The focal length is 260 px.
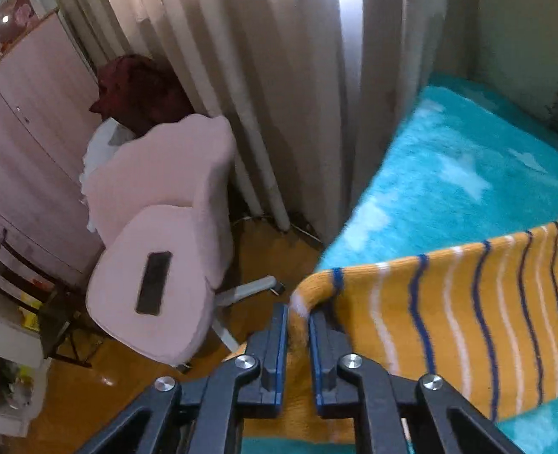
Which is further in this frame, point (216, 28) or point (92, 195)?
point (92, 195)

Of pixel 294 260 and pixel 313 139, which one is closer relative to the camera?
pixel 313 139

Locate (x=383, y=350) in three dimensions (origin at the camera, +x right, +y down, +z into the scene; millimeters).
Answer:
(52, 62, 114)

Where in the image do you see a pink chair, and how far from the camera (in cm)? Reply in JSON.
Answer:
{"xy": [164, 254], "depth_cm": 58.5}

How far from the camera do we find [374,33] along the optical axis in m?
0.249

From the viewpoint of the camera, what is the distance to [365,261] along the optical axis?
16.5 centimetres

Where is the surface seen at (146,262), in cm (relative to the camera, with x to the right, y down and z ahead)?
(-32.8, 8.3, 58.8)

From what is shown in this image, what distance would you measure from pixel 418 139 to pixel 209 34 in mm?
493

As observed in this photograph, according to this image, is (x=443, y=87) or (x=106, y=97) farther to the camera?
(x=106, y=97)

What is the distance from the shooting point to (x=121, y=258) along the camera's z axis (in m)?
0.617

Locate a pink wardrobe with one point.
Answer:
(11, 147)

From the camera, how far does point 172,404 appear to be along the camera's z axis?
54 millimetres

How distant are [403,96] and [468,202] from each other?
17.3cm

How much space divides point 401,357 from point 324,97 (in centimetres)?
39.8

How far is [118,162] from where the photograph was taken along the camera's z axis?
0.651 m

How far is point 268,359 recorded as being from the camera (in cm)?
7.7

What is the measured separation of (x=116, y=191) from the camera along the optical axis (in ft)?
2.188

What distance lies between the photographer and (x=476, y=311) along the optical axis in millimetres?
116

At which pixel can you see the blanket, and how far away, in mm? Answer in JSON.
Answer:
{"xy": [449, 177], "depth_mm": 180}

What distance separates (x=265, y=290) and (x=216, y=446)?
34.68 inches
